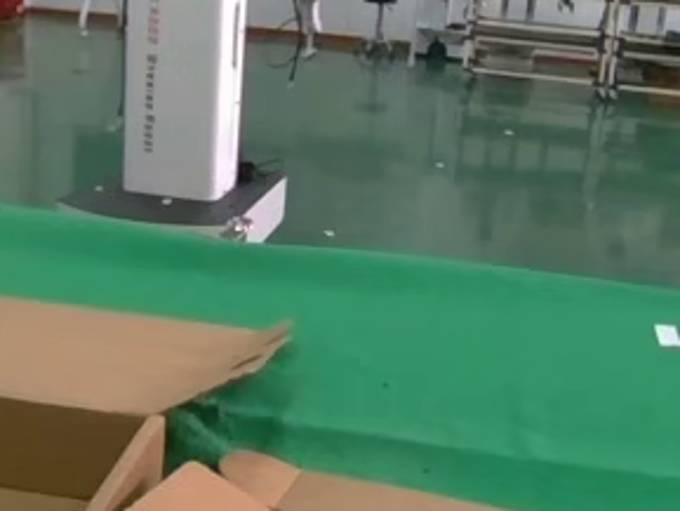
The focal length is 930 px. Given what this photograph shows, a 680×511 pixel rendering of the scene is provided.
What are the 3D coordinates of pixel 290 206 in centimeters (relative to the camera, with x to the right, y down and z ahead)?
(-19.2, -19.7, 360.6)

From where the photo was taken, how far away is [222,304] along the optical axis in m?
0.725

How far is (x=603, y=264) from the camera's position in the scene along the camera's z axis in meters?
3.246

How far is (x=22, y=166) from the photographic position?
3832mm

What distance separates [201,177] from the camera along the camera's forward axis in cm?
266.3

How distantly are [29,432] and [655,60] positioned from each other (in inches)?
236.66

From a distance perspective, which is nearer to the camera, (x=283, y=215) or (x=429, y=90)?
(x=283, y=215)

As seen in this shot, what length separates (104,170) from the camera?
3.849 meters

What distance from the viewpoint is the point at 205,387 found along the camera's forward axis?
19.99 inches

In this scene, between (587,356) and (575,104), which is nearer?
(587,356)

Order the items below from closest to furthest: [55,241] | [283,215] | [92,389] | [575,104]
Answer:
[92,389]
[55,241]
[283,215]
[575,104]

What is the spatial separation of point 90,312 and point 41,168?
3.372 meters

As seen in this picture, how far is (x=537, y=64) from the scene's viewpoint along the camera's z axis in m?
6.217

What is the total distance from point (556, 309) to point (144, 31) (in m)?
2.022

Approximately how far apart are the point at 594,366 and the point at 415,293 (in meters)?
0.165

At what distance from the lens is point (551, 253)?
3.327 metres

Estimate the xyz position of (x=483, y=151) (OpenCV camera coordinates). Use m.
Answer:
(0.711, -0.517, 4.553)

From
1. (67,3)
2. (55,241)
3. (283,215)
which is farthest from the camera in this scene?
(67,3)

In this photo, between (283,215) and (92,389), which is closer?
(92,389)

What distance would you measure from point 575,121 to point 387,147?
1.411m

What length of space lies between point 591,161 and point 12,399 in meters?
4.321

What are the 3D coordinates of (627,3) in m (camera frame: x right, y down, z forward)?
(1.851, -1.626, 5.832)

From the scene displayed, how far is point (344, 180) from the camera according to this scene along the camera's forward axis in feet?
12.984
